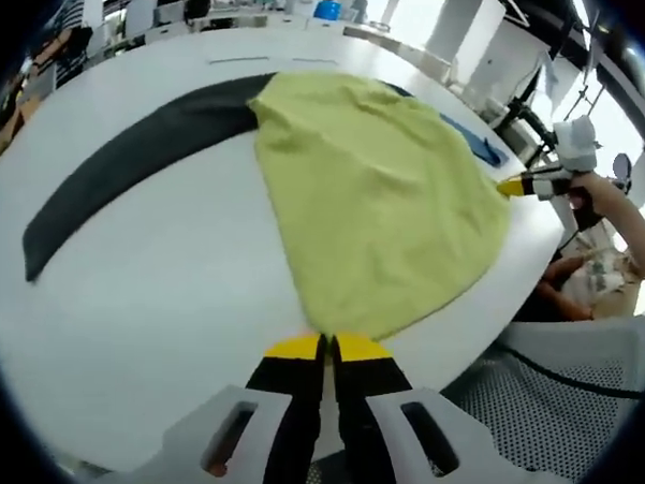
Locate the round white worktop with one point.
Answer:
(133, 330)

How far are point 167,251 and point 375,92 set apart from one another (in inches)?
13.15

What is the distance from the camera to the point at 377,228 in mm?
168

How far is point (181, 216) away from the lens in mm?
149

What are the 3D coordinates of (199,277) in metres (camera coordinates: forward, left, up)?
(0.129, 0.079, -0.023)

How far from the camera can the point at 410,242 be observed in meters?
0.170

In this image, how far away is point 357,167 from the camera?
0.190 m

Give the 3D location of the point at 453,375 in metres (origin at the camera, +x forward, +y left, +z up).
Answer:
(0.123, -0.093, -0.096)

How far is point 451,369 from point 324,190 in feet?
0.553

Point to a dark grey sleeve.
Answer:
(133, 163)

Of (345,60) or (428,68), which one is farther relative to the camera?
(428,68)

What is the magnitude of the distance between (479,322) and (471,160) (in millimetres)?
211

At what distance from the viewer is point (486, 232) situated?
20.6 cm

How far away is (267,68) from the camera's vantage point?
312mm

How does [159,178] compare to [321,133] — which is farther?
[321,133]

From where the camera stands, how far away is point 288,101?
0.232 metres

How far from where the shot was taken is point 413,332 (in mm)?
137

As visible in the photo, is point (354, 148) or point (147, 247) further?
point (354, 148)

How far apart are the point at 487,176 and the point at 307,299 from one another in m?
0.338
